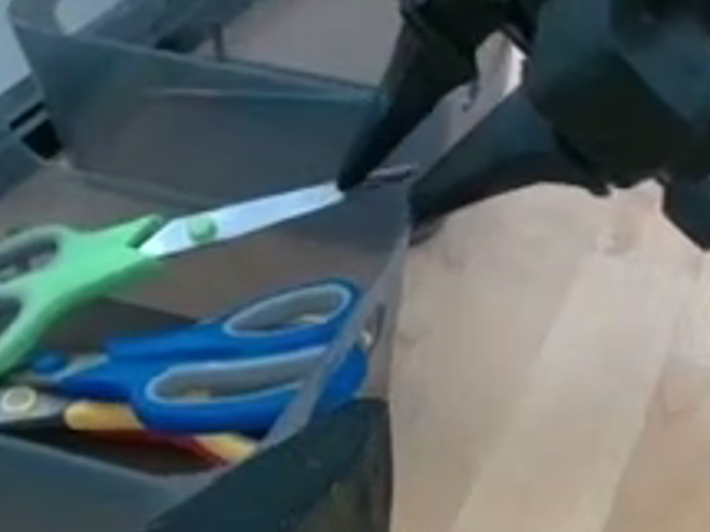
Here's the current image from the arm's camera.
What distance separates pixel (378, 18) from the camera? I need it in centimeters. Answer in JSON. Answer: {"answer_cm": 53.4}
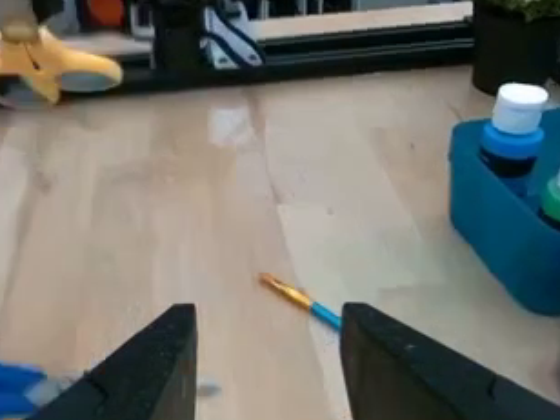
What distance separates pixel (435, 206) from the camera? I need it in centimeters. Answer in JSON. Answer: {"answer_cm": 44.8}
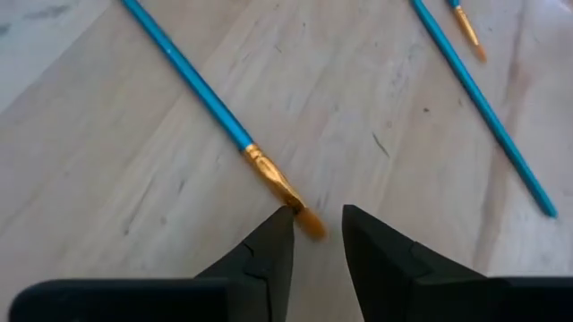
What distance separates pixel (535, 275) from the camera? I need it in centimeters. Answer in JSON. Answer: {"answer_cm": 12.3}
